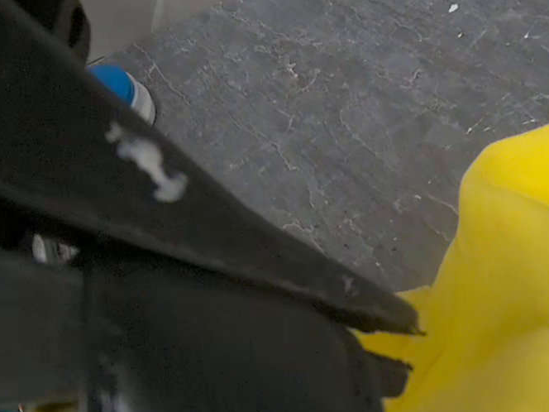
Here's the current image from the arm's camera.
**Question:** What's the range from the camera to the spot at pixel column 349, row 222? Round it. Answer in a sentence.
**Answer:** Relative to the camera, the spot at pixel column 349, row 222 sits at a depth of 16 in.

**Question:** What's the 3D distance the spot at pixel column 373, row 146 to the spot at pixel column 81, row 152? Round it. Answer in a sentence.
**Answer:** Measured point to point, the spot at pixel column 373, row 146 and the spot at pixel column 81, row 152 are 15 in apart.

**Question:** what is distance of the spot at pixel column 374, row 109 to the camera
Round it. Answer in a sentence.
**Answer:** Relative to the camera, the spot at pixel column 374, row 109 sits at a depth of 18 in.

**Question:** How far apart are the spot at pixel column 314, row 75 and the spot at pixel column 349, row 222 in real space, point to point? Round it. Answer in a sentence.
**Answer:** The distance of the spot at pixel column 314, row 75 from the spot at pixel column 349, row 222 is about 6 in.

